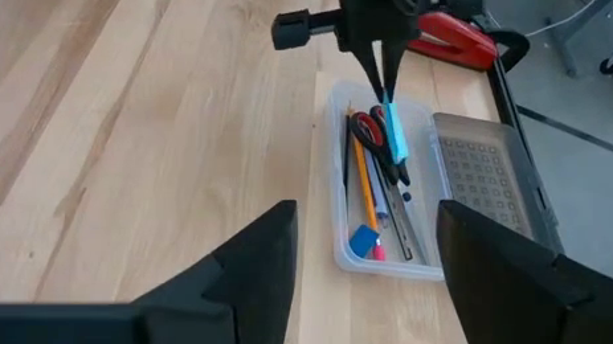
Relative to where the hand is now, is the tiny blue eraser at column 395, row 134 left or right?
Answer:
Right
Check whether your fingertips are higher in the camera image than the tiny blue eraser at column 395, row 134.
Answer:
No
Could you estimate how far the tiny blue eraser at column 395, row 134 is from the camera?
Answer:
~18.3 inches
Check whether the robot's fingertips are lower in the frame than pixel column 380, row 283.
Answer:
No
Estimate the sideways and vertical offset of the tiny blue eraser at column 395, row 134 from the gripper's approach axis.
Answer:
Right by 2.5 inches; down by 3.9 inches
